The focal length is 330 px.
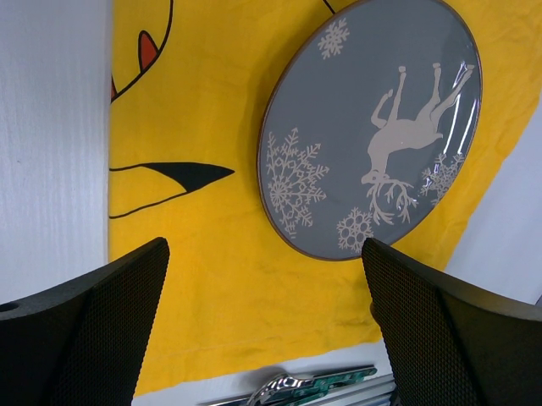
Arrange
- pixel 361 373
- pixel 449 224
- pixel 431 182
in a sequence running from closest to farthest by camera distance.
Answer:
pixel 431 182, pixel 449 224, pixel 361 373

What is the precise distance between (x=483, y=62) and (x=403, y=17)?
0.107m

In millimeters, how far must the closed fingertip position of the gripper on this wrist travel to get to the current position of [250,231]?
119

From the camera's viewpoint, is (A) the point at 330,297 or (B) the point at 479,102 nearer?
(B) the point at 479,102

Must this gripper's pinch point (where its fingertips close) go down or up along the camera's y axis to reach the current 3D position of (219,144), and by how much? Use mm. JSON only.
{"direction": "up", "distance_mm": 59}

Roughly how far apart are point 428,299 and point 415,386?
0.030 m

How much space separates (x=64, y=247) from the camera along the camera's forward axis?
0.708 ft

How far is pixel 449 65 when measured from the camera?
263mm

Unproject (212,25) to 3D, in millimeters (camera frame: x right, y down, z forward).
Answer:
(-34, -104, 191)

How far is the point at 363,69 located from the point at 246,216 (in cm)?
13.8

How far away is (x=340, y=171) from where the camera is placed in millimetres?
274

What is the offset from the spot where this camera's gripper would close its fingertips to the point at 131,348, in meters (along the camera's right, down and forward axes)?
(-0.043, 0.029, -0.040)

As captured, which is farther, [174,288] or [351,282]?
[351,282]

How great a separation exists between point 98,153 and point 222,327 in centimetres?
18.7

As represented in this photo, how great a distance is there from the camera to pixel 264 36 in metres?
0.205

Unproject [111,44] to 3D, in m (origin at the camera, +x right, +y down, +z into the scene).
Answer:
(-0.086, -0.086, 0.176)

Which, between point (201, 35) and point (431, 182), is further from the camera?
point (431, 182)

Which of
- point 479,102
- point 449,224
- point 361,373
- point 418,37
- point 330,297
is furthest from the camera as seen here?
point 361,373

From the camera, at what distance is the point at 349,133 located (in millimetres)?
260

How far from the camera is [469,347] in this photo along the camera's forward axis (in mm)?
72

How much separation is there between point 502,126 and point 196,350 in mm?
369

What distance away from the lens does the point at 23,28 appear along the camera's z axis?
0.161m

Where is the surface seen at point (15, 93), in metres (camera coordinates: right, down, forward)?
(-0.133, -0.058, 0.171)

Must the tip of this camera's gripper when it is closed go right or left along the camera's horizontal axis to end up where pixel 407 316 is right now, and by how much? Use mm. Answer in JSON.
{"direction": "right", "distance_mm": 46}

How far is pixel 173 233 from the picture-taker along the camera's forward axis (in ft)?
0.787

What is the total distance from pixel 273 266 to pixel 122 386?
0.199m

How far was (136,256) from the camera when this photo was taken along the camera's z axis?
0.117 meters
